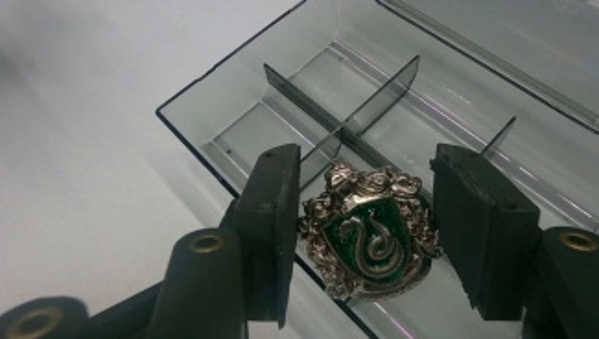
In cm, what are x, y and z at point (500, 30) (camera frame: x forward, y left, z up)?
(23.3, -12.4, 8.6)

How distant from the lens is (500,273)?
0.065m

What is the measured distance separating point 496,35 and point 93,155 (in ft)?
0.821

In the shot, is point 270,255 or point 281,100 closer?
point 270,255

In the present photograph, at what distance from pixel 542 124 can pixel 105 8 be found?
0.302m

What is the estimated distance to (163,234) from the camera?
21.1cm

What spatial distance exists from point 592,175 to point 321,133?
13.9 centimetres

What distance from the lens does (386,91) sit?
0.661ft

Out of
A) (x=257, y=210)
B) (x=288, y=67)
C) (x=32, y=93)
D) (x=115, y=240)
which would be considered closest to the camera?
(x=257, y=210)

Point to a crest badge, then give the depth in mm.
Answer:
[365, 233], 88 mm

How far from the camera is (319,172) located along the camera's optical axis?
20.8cm

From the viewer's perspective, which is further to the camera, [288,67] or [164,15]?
[164,15]

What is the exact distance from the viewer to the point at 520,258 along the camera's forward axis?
6.3 cm

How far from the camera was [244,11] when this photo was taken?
0.277 meters

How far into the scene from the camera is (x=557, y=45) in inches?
8.73

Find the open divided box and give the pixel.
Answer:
(458, 87)

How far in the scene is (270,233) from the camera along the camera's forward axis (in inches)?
2.62

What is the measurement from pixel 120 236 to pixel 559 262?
0.676 ft

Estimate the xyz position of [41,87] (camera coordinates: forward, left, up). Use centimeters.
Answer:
(27.1, 16.8, 5.4)
